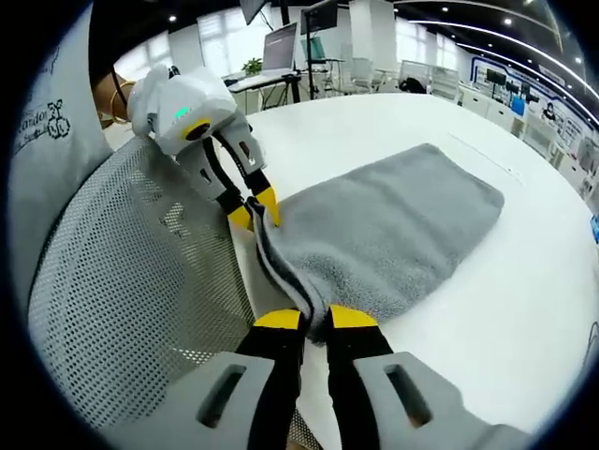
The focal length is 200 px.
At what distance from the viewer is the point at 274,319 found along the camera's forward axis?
0.295 ft

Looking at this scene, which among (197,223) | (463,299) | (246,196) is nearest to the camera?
(463,299)

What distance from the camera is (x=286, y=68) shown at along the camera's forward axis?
63.1cm

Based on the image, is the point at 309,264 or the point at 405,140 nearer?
the point at 309,264

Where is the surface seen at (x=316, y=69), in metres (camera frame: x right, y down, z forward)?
(0.087, -1.719, 1.815)

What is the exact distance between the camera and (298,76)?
77.4cm

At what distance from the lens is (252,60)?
86.29 inches

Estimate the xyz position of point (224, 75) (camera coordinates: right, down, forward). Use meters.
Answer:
(-1.819, -3.066, 3.125)

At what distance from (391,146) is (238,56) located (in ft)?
14.720

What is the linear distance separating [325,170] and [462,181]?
8.98 inches

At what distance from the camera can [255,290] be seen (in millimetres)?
179

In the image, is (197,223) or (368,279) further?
(197,223)

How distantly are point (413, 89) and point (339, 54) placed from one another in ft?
8.520

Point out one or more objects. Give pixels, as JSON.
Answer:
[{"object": "white desk", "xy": [524, 309]}]

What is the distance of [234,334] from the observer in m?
0.141

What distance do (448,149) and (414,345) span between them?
41.3cm

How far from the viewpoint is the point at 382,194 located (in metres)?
0.227

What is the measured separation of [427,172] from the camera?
257 millimetres
